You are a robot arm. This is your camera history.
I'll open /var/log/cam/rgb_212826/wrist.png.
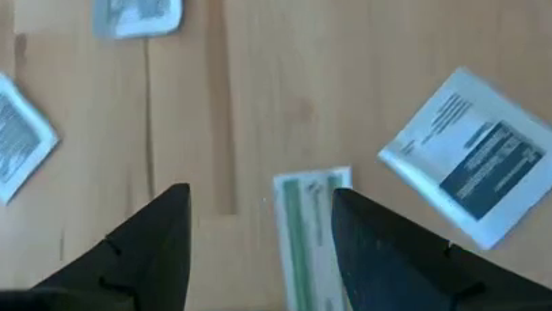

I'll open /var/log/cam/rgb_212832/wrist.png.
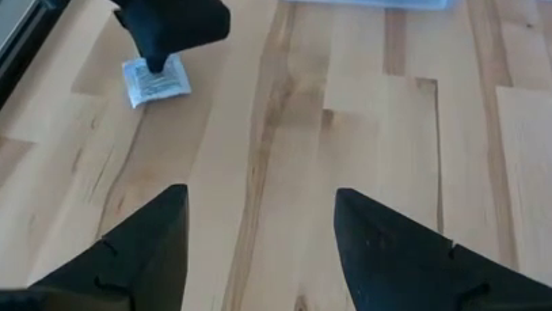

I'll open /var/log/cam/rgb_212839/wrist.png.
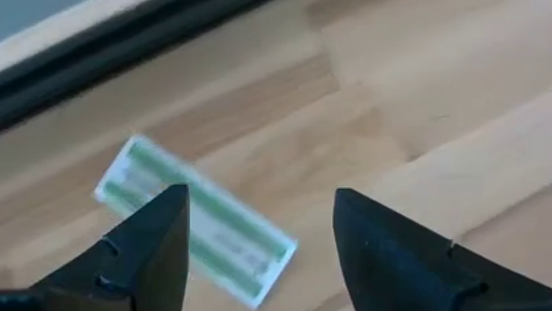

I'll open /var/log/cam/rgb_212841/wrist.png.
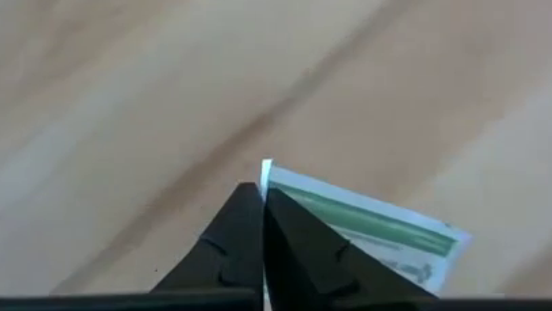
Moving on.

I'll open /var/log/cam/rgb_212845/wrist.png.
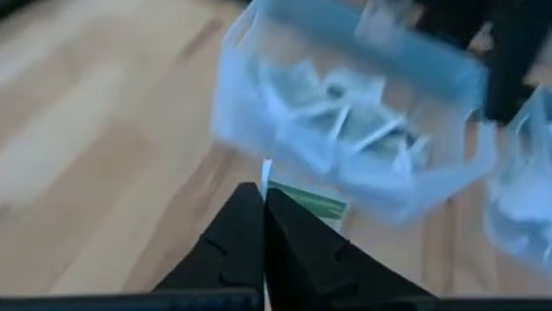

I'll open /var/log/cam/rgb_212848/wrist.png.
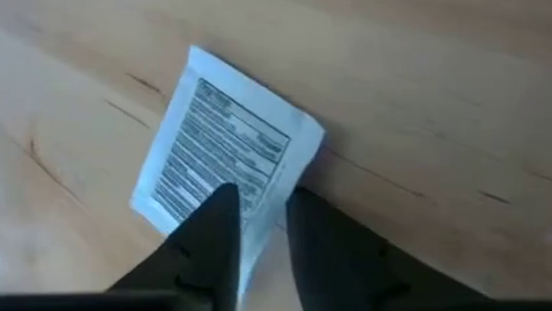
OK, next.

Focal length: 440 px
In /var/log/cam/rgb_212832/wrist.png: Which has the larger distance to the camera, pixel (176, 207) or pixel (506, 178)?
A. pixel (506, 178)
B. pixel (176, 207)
A
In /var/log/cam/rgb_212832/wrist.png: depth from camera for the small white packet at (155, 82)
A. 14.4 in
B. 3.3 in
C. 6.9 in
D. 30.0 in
A
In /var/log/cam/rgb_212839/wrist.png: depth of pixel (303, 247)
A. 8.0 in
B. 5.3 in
A
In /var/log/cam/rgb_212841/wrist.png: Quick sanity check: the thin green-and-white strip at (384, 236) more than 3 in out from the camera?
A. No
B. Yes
B
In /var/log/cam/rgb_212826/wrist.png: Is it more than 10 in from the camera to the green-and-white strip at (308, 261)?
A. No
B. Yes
A
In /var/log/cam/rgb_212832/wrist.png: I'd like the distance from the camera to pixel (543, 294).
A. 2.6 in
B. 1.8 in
A
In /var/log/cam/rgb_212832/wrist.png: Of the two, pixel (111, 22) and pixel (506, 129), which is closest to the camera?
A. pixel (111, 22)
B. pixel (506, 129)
B
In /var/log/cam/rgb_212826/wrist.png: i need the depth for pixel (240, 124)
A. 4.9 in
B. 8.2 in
B
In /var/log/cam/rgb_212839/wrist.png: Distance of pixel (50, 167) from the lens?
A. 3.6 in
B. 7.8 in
B
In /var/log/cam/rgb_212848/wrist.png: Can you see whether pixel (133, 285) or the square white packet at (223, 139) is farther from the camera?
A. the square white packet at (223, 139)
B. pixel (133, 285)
A
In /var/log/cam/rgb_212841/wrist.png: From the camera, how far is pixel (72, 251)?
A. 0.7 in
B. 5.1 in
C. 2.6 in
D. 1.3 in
B
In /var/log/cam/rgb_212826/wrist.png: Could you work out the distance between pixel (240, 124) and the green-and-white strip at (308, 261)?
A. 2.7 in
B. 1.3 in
A
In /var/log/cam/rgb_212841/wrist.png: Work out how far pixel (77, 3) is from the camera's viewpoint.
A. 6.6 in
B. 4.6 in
B
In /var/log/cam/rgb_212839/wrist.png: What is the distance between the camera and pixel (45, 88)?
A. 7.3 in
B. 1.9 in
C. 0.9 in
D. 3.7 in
A
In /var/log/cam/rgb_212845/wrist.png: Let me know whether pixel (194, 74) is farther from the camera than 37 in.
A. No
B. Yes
A
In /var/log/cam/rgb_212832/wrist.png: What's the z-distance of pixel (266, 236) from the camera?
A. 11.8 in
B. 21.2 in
A
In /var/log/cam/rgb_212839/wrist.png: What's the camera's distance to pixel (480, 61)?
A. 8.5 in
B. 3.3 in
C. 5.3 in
A
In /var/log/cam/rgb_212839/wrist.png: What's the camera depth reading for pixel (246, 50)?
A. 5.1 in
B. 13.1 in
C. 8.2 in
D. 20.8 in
C
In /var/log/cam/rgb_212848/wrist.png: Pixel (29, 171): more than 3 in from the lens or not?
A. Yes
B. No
A
